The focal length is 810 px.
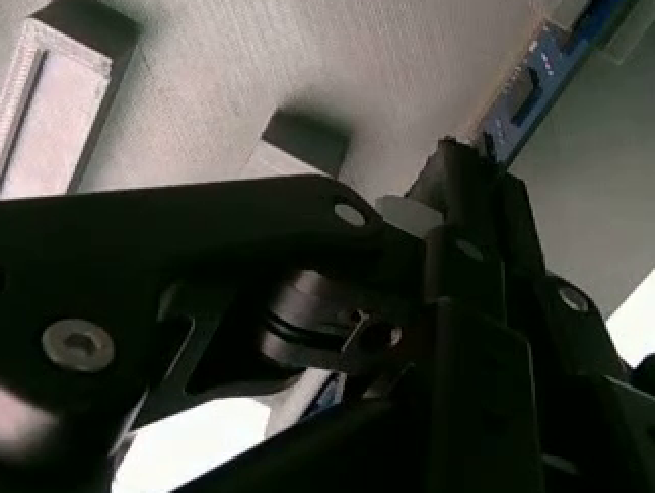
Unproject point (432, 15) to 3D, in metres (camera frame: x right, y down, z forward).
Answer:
(0.020, -0.044, 0.153)

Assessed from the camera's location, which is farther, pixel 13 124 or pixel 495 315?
pixel 13 124

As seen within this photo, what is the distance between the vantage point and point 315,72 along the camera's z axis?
162 millimetres

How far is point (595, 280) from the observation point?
178 mm

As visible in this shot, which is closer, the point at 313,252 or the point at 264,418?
the point at 313,252

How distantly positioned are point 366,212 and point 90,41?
0.068m

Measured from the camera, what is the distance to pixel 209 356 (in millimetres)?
109

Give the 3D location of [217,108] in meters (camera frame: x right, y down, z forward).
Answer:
(-0.022, -0.028, 0.168)

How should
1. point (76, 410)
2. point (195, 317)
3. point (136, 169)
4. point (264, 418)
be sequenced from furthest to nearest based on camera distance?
point (264, 418) > point (136, 169) > point (195, 317) > point (76, 410)

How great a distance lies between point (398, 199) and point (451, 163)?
0.060 feet

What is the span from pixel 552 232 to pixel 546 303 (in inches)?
2.16

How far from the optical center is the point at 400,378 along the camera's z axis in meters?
0.099

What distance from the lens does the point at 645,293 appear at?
0.184 metres

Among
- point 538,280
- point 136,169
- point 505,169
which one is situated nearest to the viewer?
point 538,280

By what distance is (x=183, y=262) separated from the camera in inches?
3.76

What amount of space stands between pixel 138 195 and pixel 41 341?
0.030 m

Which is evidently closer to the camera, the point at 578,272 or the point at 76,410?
the point at 76,410

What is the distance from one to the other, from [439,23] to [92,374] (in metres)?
0.103

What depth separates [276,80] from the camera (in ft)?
0.536

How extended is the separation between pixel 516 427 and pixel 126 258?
1.84 inches

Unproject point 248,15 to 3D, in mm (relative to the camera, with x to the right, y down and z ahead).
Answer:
(-15, -44, 157)

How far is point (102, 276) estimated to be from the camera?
88 millimetres

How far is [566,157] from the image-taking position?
164 millimetres
